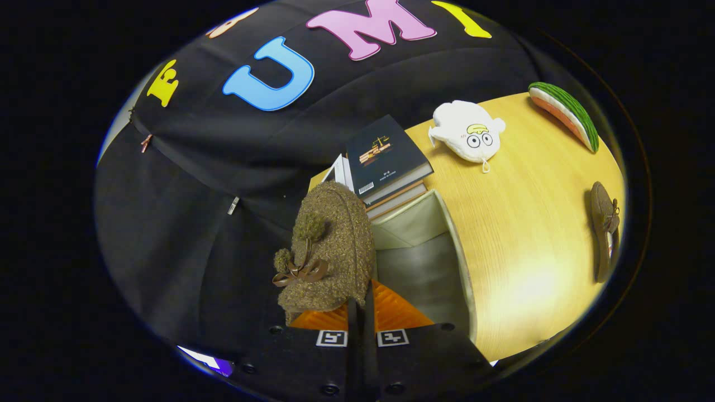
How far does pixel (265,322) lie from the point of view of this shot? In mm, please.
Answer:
roughly 695 mm
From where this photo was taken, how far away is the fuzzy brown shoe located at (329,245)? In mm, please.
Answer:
roughly 143 mm
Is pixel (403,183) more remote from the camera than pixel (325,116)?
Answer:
no
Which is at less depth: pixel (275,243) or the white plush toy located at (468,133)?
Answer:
the white plush toy located at (468,133)
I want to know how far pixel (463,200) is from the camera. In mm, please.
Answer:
roughly 362 mm
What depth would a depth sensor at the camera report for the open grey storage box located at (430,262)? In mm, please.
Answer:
roughly 329 mm
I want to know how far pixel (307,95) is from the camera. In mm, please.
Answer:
roughly 534 mm
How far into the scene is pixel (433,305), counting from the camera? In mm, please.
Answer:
roughly 283 mm
